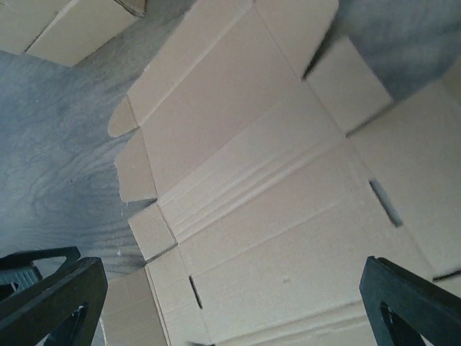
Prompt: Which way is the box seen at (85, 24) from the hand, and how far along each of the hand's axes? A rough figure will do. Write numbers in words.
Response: Left: eighteen centimetres; up: nine centimetres; forward: thirty centimetres.

